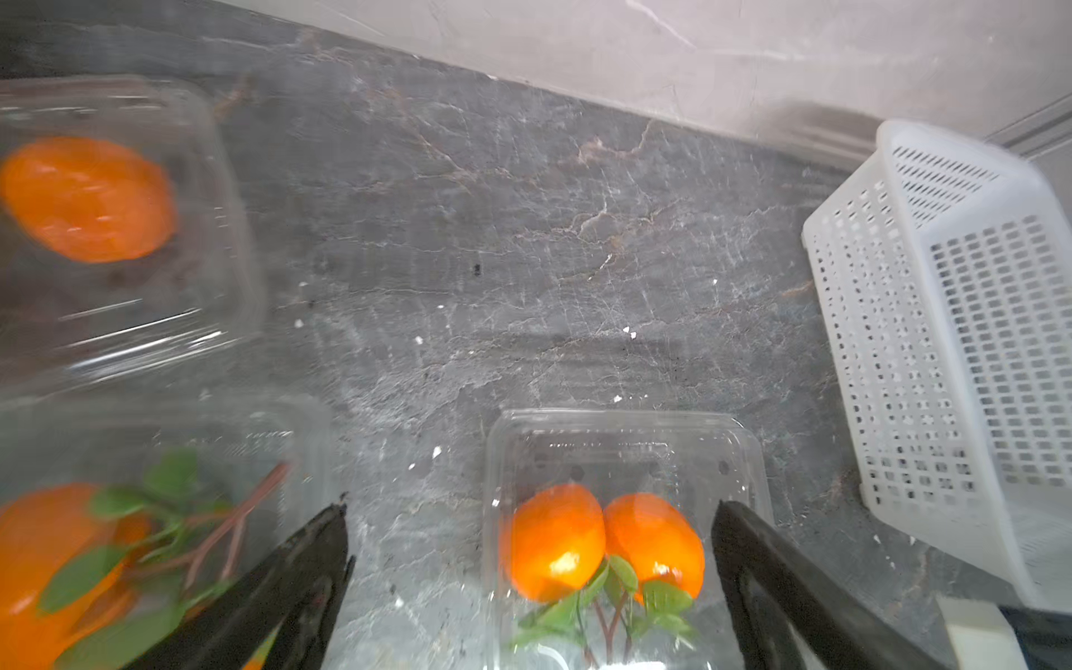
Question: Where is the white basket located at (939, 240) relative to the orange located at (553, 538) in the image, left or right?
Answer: right

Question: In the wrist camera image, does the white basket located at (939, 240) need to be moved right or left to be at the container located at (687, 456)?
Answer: left

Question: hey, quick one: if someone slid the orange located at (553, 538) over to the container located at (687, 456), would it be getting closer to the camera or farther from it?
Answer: farther

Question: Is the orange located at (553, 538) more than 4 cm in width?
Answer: yes

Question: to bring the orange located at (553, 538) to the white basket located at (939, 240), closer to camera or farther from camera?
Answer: farther

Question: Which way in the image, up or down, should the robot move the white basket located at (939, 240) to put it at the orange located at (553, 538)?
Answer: down

